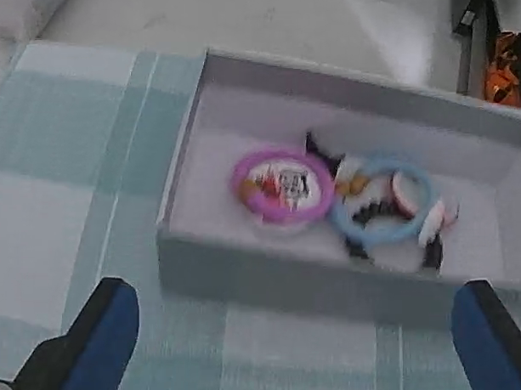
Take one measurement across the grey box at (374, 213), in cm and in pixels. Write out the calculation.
Physical size ~ 11.1 cm
Edges: (359, 317), (393, 86)
Apparent size = sqrt((393 - 359)**2 + (317 - 86)**2) = 233 px
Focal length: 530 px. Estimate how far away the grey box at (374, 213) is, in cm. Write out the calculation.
Distance = focal length * physical size / apparent size = 530 * 11.1 / 233 = 25.2 cm
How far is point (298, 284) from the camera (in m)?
0.205
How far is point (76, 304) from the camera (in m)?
0.216
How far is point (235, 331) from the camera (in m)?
0.226
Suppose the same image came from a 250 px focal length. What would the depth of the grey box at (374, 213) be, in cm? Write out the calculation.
Distance = focal length * physical size / apparent size = 250 * 11.1 / 233 = 11.9 cm
